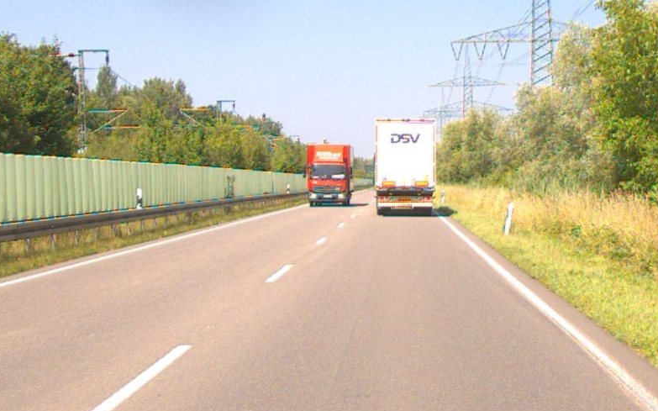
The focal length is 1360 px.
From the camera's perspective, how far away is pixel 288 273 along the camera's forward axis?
2290cm

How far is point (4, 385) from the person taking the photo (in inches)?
414

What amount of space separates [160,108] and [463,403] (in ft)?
186

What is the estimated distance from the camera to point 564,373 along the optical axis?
1090cm

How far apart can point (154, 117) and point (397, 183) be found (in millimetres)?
13409

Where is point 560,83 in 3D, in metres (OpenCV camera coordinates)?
(10.95, -5.51, 63.65)

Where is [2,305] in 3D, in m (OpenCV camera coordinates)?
(-3.97, 1.17, 17.02)

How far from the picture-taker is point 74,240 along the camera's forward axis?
3110 centimetres

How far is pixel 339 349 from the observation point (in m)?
12.6

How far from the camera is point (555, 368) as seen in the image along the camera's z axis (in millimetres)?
11283

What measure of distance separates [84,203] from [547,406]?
23511 mm

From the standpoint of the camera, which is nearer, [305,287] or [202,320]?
[202,320]

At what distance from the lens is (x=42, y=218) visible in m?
28.1

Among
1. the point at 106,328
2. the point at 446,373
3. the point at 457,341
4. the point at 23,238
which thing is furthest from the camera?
the point at 23,238

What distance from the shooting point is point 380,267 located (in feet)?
79.0

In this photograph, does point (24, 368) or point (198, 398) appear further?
point (24, 368)

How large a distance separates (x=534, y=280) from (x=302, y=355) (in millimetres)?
9638

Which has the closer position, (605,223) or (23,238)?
(23,238)

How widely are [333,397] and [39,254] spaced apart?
1729cm

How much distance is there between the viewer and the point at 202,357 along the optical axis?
12000mm

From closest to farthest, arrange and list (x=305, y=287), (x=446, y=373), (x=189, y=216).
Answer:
(x=446, y=373) → (x=305, y=287) → (x=189, y=216)

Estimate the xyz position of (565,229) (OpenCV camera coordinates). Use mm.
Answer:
(6123, 584, 34816)

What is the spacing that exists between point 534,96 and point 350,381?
5386 centimetres
